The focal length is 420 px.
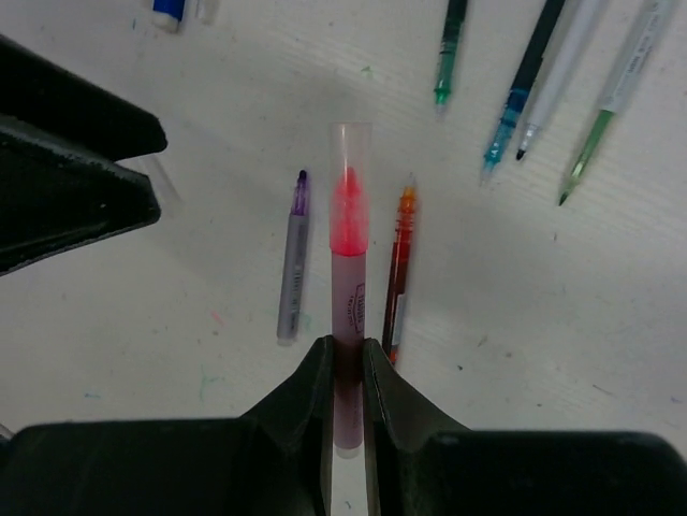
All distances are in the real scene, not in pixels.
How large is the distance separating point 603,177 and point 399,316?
12.3cm

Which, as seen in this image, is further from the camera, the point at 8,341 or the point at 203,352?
the point at 8,341

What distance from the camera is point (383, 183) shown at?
0.232 m

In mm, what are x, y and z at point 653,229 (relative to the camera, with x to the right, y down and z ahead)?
(143, -17, 198)

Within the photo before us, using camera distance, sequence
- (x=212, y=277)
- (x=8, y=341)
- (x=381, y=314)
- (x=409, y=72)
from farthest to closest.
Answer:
(x=8, y=341)
(x=212, y=277)
(x=381, y=314)
(x=409, y=72)

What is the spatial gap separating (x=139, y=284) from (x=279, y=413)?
0.250m

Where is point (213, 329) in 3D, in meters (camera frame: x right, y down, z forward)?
(-0.093, 0.043, 0.282)

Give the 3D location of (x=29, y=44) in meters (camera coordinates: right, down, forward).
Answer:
(-0.225, -0.153, 0.292)

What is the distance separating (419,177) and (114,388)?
10.81 inches

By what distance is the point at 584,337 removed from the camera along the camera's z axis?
0.703ft

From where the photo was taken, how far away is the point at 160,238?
283 millimetres

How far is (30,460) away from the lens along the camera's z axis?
3.7 centimetres

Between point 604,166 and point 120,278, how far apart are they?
0.308 meters

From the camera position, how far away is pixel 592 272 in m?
0.209

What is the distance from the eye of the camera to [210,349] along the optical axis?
0.936 feet

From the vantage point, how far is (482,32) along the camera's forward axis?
207 mm

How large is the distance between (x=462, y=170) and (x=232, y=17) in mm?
161

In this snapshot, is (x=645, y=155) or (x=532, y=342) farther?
(x=532, y=342)

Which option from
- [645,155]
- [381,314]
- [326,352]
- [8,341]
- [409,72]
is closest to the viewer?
[326,352]

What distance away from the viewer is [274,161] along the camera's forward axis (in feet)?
0.821

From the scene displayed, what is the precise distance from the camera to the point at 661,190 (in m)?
0.195

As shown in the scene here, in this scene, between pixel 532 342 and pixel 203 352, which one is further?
pixel 203 352

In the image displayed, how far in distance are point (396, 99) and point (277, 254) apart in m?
0.112
